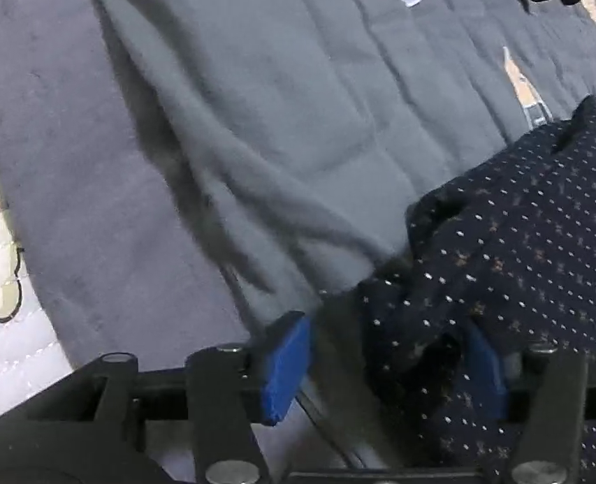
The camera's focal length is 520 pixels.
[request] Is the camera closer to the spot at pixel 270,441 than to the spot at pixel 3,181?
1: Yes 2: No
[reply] 2
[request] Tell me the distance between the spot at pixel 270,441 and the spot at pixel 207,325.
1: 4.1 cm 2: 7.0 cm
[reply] 1
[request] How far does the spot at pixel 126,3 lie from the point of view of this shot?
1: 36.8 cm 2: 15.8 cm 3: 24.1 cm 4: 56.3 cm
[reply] 2
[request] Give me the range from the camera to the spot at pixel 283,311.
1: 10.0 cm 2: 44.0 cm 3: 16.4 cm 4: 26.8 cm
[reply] 3
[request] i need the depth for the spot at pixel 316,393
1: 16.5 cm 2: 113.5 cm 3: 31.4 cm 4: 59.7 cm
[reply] 1
